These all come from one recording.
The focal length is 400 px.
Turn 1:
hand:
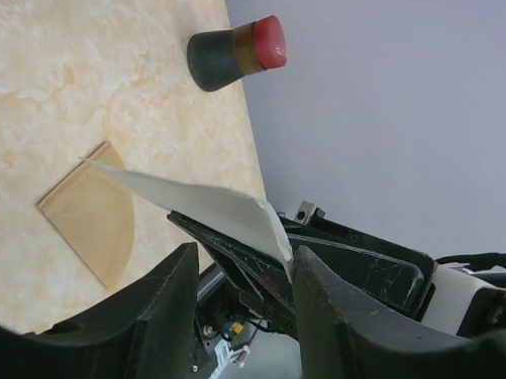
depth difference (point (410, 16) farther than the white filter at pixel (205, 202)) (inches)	20.3
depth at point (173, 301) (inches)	3.7
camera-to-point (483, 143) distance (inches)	27.5
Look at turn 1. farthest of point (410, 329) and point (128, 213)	point (128, 213)
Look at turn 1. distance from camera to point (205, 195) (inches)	6.7
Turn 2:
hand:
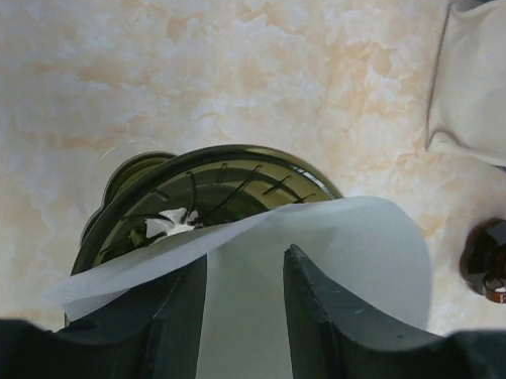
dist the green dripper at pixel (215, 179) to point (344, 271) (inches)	2.0
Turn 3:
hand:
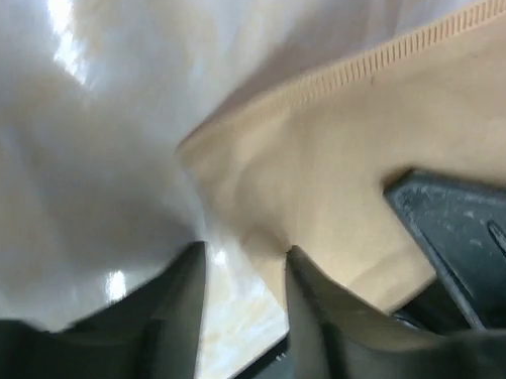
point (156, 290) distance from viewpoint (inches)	3.7
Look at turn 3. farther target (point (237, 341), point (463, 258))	point (237, 341)
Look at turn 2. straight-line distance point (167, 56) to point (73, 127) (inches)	3.6
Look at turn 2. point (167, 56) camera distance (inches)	12.2
